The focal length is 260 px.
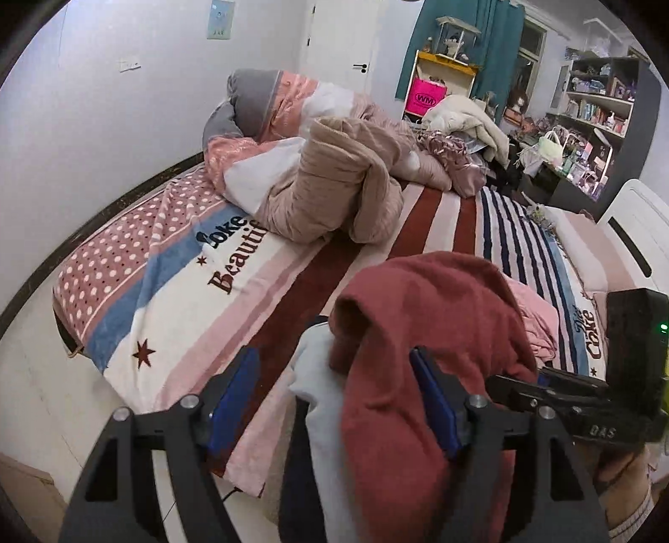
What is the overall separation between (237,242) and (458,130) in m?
1.567

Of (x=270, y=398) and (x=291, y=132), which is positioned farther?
(x=291, y=132)

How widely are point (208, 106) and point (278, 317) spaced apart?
2091mm

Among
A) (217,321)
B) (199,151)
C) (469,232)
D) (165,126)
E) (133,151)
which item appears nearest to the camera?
(217,321)

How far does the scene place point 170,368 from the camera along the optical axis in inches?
12.13

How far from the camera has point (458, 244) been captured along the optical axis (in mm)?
656

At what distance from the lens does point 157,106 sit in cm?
117.4

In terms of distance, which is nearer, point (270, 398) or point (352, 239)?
point (270, 398)

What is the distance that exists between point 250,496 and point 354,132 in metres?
0.509

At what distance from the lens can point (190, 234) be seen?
509 millimetres

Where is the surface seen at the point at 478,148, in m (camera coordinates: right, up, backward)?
(0.972, 0.845, -1.418)

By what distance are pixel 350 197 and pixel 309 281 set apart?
162 mm

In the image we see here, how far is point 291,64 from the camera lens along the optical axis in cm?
220.2

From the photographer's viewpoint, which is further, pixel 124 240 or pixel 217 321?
pixel 124 240

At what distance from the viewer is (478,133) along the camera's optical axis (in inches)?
52.70

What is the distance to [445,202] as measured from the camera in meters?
0.831

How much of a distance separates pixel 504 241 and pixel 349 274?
0.626 meters

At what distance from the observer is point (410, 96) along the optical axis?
203.2 cm

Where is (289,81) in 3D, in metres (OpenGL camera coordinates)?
(-0.148, 0.628, -0.677)

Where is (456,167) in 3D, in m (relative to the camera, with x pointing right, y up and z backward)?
(0.457, 0.394, -0.839)

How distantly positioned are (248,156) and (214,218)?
19.8 centimetres

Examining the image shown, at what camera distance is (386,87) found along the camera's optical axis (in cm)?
224.3

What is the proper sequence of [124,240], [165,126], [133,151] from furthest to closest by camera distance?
[165,126] → [133,151] → [124,240]
